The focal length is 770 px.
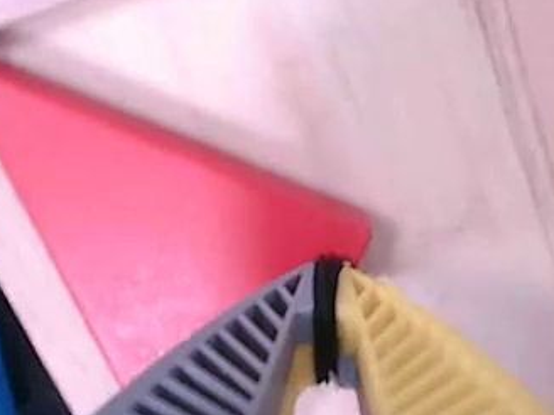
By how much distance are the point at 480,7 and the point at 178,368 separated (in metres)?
0.070

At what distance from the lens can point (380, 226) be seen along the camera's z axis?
0.132m

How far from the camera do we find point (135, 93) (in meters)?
0.131

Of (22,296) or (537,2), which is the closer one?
(537,2)

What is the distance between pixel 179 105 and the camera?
130mm

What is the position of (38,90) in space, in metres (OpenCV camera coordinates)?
(-0.038, -0.019, 0.129)

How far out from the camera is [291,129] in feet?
0.419

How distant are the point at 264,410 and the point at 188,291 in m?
0.041

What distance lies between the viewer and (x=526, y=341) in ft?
0.442

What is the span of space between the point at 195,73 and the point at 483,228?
0.055 meters

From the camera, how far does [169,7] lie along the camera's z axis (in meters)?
0.124

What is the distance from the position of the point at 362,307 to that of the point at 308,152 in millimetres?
29

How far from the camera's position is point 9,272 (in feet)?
0.455

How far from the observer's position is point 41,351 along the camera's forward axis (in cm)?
14.3

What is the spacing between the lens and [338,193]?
0.131 meters

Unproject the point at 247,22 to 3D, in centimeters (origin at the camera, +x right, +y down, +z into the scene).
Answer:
(-0.5, -2.9, 12.2)

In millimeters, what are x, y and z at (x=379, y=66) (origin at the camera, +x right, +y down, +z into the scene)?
(16, -22, 120)

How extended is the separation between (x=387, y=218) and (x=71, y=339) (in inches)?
2.34
